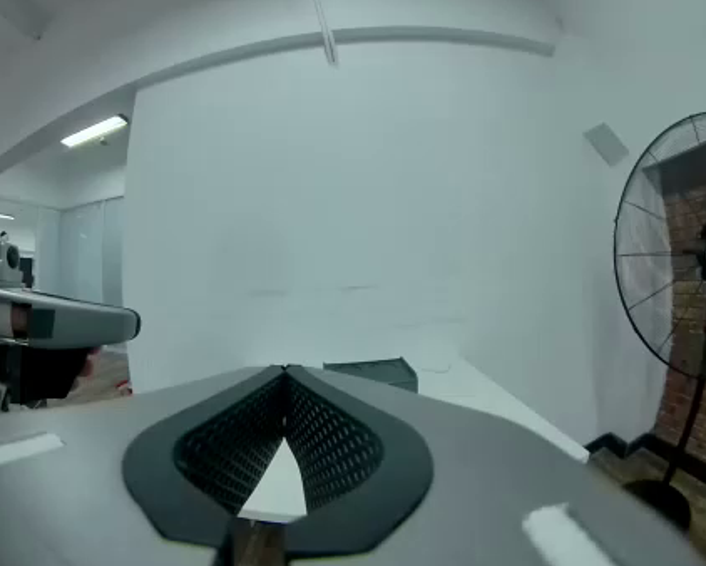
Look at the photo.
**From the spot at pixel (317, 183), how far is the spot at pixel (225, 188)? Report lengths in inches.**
14.2 inches.

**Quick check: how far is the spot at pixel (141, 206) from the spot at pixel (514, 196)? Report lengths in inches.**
61.4 inches.

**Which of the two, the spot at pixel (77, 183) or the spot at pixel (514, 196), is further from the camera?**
The spot at pixel (77, 183).

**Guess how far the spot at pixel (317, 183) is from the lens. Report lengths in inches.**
34.1 inches.

